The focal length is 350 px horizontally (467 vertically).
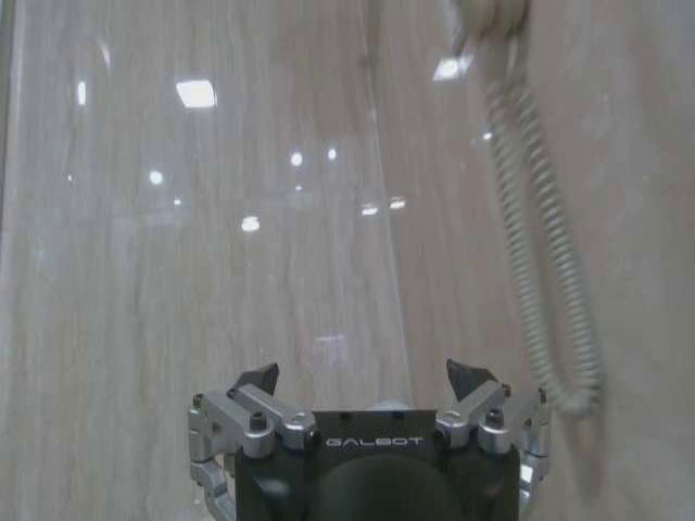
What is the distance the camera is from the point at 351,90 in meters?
1.09

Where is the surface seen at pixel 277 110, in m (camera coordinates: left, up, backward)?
(0.218, 0.350, -1.060)

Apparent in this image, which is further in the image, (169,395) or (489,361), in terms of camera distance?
(169,395)

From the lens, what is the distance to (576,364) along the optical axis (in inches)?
12.15

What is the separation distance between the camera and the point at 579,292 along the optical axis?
308mm

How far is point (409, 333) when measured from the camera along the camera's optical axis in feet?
2.89

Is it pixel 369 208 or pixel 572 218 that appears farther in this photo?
pixel 369 208

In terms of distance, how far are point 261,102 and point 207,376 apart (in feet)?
2.00

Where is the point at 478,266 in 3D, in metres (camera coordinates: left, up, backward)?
(-0.180, -0.001, -0.498)

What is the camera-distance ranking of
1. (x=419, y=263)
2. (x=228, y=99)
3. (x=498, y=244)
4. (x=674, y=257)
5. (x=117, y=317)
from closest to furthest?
(x=674, y=257), (x=498, y=244), (x=419, y=263), (x=117, y=317), (x=228, y=99)

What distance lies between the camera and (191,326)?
0.91m

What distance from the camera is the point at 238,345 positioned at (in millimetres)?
915

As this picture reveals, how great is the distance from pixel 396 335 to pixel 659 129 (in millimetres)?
758

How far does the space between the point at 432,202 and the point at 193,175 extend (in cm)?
69.3

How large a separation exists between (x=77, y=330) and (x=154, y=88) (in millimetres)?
549

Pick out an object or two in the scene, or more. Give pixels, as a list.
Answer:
- coiled cord (539, 271)

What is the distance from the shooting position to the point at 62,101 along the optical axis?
1007 mm

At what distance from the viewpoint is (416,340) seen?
0.83 m
